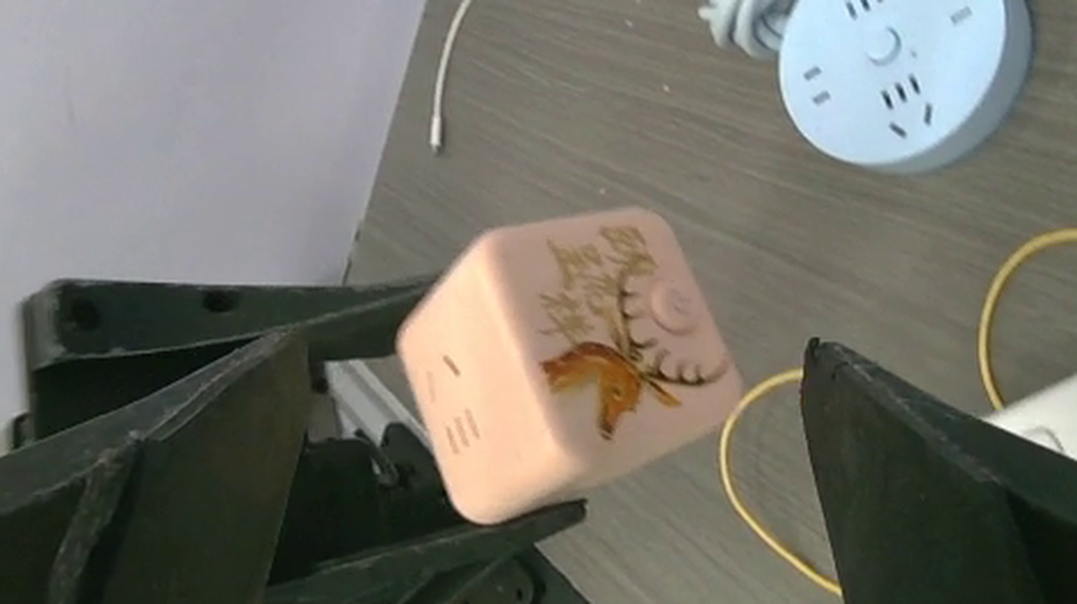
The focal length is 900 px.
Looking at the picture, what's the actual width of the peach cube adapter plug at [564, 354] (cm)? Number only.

7.5

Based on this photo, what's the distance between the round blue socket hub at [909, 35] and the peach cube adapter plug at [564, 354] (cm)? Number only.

25.1

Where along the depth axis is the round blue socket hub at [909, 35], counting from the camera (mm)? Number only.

364

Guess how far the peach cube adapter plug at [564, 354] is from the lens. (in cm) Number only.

18.7

